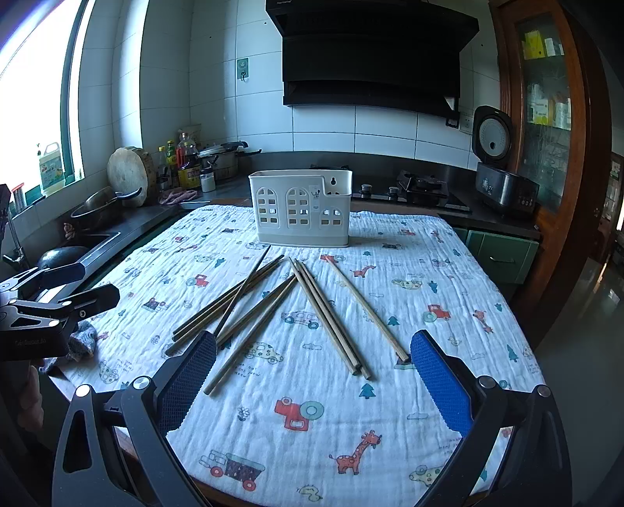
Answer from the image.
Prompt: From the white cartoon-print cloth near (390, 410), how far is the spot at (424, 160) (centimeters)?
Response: 126.8

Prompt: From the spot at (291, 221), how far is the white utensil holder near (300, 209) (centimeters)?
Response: 3.3

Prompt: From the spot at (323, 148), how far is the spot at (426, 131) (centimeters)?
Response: 57.1

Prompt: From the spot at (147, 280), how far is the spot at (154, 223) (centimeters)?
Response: 50.4

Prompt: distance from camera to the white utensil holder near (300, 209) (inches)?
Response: 17.3

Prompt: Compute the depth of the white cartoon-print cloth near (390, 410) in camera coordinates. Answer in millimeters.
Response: 193

